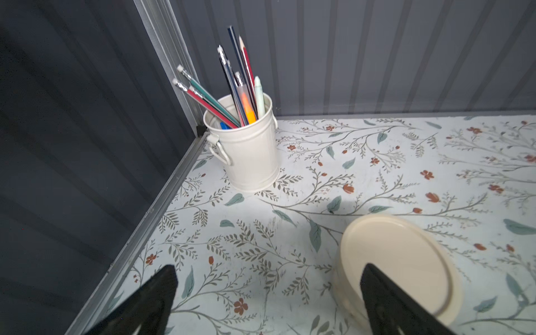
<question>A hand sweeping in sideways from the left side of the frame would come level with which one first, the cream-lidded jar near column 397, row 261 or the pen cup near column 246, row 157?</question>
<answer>the pen cup</answer>
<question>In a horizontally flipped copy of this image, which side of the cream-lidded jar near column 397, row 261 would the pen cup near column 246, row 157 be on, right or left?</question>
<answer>right</answer>
